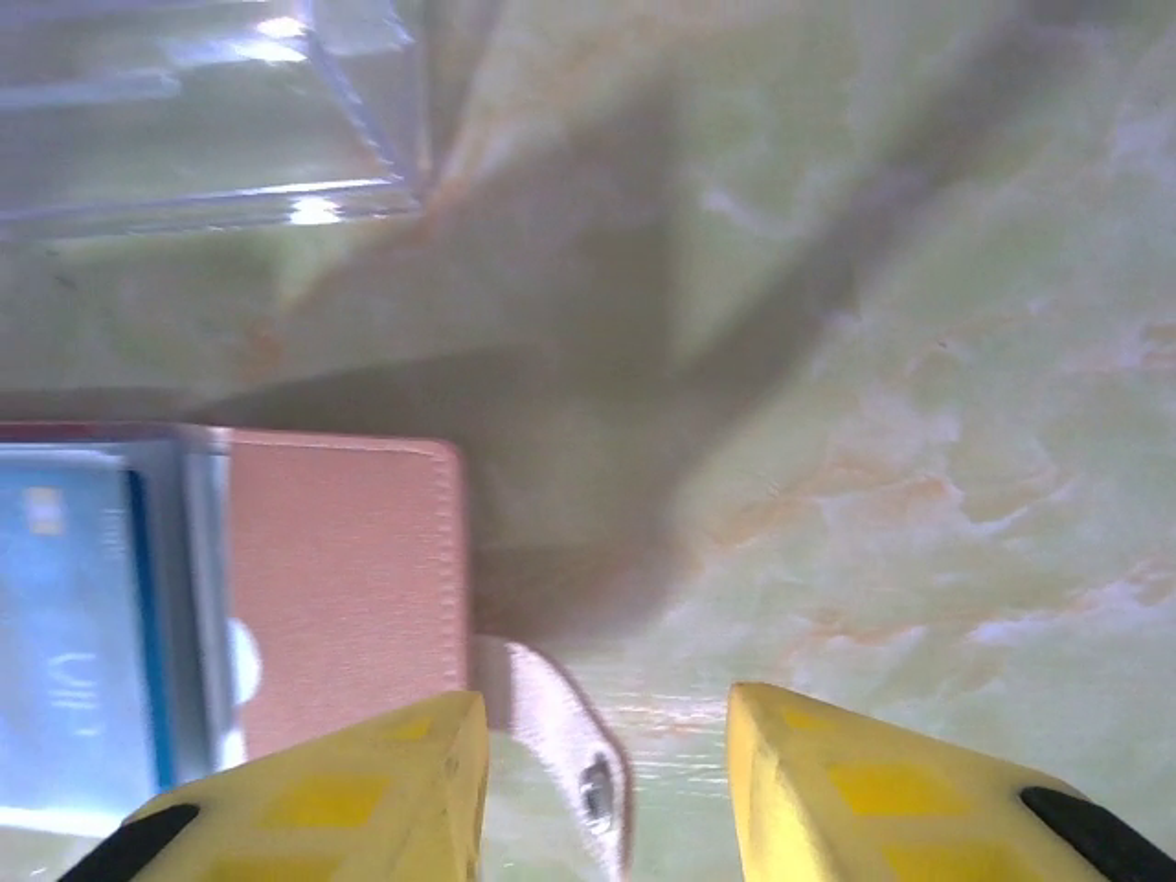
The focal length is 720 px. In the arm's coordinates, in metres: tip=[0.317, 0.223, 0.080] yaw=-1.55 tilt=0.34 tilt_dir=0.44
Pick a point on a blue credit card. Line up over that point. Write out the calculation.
Blue credit card: pixel (79, 642)
Spot straight below the gripper: (647, 567)
Error right in the image ≈ -0.131 m
Error up in the image ≈ -0.015 m
Image right, in the arm's axes = (cos(yaw), sin(yaw)) = (cos(-1.55), sin(-1.55)) = (0.021, -1.000)
Image up, in the arm's axes = (-sin(yaw), cos(yaw)) = (1.000, 0.021)
Move = error right × image right + error up × image up = -0.131 × (0.021, -1.000) + (-0.015) × (1.000, 0.021) = (-0.018, 0.131) m
Goal = tip + move = (0.317, 0.223) + (-0.018, 0.131) = (0.299, 0.354) m
Distance to move = √((-0.018)² + 0.131²) = 0.132 m
Lined up to begin with (within 0.02 m)? 0.132 ≥ 0.02, so no
